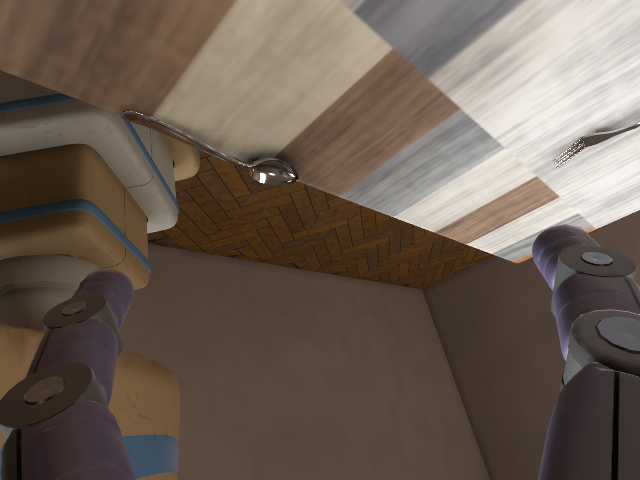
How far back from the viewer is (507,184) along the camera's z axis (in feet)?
1.504

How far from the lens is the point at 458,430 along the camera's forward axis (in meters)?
2.868

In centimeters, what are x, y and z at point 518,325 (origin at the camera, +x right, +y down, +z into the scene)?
(141.2, 60.8, 290.4)

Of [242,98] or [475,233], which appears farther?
[475,233]

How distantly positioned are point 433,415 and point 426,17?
290.6 centimetres

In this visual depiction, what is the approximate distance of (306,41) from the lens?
23.8cm

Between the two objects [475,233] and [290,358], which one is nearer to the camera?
[475,233]

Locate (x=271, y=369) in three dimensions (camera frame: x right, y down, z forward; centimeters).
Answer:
(-23.4, 62.6, 197.1)

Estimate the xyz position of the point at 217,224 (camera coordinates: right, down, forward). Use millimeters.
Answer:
(-454, -69, 1807)

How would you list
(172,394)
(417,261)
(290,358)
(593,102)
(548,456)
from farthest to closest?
(417,261), (290,358), (172,394), (593,102), (548,456)

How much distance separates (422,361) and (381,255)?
93.9cm

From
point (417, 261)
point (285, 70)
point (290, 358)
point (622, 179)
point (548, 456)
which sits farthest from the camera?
point (417, 261)

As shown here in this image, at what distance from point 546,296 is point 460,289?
62.0 centimetres

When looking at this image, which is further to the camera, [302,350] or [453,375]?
[453,375]

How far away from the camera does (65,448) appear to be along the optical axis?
6.9 centimetres

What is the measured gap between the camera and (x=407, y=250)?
2.606 metres

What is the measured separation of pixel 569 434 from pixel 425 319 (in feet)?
11.068

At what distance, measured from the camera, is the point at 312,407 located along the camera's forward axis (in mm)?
2040

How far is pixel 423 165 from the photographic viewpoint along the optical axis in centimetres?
38.4

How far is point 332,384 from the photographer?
7.258ft

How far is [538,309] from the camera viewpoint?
2833 millimetres

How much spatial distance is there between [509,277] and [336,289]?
1340 mm

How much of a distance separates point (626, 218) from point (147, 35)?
3110 mm
